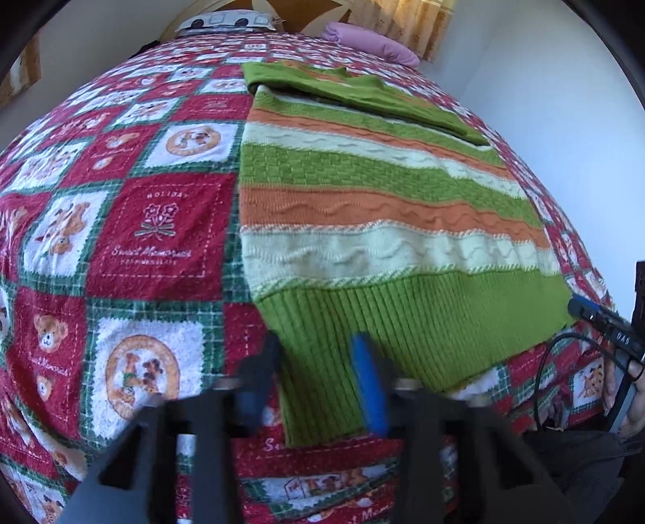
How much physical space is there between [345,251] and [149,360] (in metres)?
0.126

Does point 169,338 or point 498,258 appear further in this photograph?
point 498,258

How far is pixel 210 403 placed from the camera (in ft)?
0.208

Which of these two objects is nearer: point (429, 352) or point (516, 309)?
point (429, 352)

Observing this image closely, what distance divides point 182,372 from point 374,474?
11.6 centimetres

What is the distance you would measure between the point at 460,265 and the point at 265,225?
0.471ft

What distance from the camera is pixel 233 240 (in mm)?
135

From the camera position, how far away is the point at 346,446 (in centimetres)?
9.7

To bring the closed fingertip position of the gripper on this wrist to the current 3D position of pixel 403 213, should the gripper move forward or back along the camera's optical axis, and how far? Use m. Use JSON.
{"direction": "forward", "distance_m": 0.041}

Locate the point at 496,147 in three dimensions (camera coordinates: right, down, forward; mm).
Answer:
(518, -361, 485)

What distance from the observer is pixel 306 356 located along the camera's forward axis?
11.1 cm

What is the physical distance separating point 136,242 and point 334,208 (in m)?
0.129

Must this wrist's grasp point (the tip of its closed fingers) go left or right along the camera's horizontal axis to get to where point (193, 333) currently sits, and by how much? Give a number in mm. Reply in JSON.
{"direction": "left", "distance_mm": 62}

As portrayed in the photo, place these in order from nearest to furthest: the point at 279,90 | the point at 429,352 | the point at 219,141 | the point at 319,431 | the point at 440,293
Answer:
1. the point at 319,431
2. the point at 429,352
3. the point at 440,293
4. the point at 219,141
5. the point at 279,90

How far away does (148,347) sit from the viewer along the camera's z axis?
10.4 cm

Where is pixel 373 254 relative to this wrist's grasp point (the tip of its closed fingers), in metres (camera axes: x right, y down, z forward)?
(0.037, -0.047, 0.016)

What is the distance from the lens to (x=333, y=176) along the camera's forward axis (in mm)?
173

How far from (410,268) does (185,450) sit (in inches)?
6.45

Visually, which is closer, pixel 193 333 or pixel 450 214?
pixel 193 333

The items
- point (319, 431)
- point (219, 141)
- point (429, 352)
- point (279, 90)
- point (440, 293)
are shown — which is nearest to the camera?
point (319, 431)

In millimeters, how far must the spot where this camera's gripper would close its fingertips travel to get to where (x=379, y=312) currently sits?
39

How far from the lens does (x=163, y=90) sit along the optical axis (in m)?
0.242

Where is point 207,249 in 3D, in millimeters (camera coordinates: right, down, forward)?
(-60, -14, 129)

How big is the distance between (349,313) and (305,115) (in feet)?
0.716

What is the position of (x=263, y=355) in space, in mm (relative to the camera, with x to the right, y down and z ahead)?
(-20, 32, 94)

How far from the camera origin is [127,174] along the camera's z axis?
0.464 feet

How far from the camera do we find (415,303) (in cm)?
13.8
